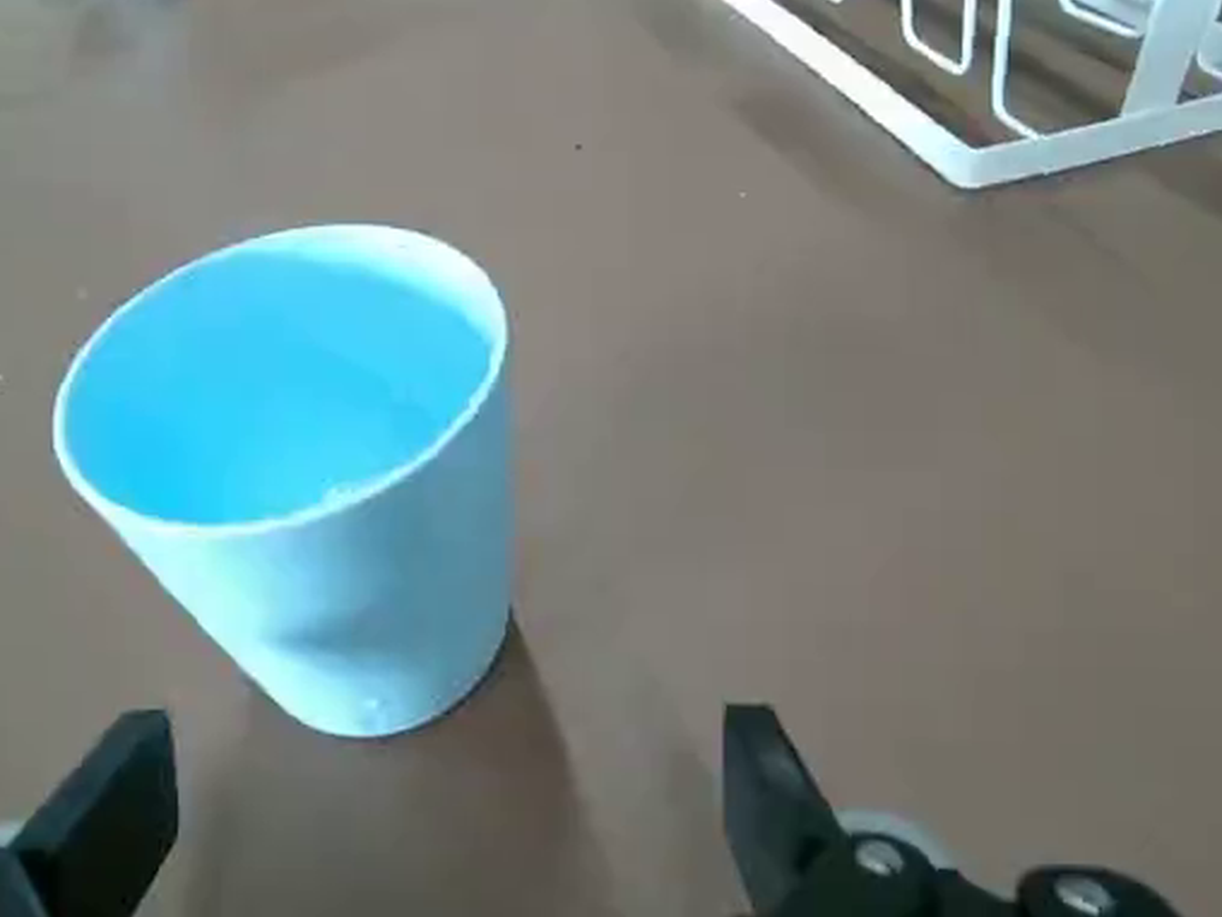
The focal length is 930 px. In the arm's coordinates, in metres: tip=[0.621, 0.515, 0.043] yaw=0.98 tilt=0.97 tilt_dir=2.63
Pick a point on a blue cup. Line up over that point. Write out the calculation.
Blue cup: at (282, 419)
Spot straight below the gripper: (488, 810)
Offset right in the image ≈ -0.038 m
Offset up in the image ≈ 0.062 m
Image right, in the arm's axes = (cos(yaw), sin(yaw)) = (cos(0.98), sin(0.98)) = (0.557, 0.830)
Image up, in the arm's axes = (-sin(yaw), cos(yaw)) = (-0.830, 0.557)
Move = offset right × image right + offset up × image up = -0.038 × (0.557, 0.830) + 0.062 × (-0.830, 0.557) = (-0.073, 0.003) m
Target = tip + move = (0.621, 0.515) + (-0.073, 0.003) = (0.548, 0.518) m
Length of the move = √((-0.073)² + 0.003²) = 0.073 m
Lined up to begin with (within 0.02 m)? 0.073 ≥ 0.02, so no
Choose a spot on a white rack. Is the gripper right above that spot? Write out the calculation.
White rack: at (1182, 27)
Spot straight below the gripper: (488, 810)
Offset right in the image ≈ 0.222 m
Offset up in the image ≈ 0.209 m
Image right, in the arm's axes = (cos(yaw), sin(yaw)) = (cos(0.98), sin(0.98)) = (0.557, 0.830)
Image up, in the arm's axes = (-sin(yaw), cos(yaw)) = (-0.830, 0.557)
Move = offset right × image right + offset up × image up = 0.222 × (0.557, 0.830) + 0.209 × (-0.830, 0.557) = (-0.050, 0.301) m
Target = tip + move = (0.621, 0.515) + (-0.050, 0.301) = (0.571, 0.816) m
Length of the move = √((-0.050)² + 0.301²) = 0.305 m
Lined up (within 0.02 m)? 0.305 ≥ 0.02, so no
